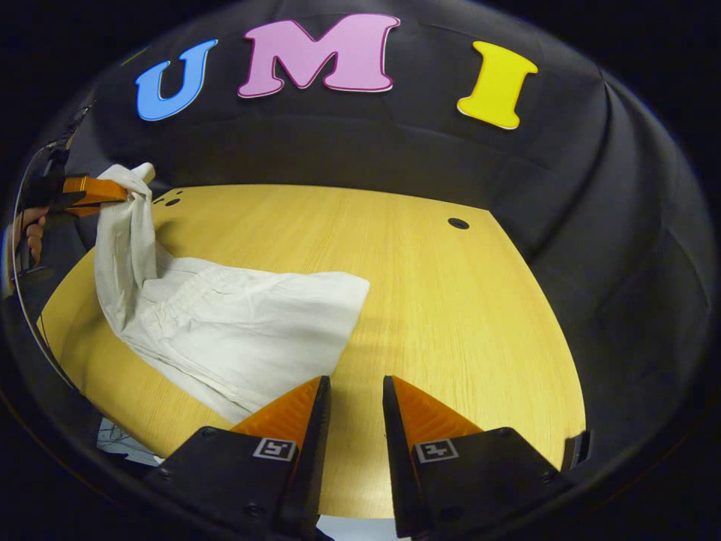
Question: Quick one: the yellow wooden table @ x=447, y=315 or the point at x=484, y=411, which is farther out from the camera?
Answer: the yellow wooden table @ x=447, y=315

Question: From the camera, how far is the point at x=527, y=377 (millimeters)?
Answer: 235 millimeters

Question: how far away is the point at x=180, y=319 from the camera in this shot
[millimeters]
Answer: 235 millimeters

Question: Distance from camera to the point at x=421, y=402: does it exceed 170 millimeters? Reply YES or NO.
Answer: NO

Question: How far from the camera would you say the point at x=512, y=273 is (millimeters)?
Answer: 419 millimeters

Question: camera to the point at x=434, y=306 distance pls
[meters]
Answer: 0.335 meters

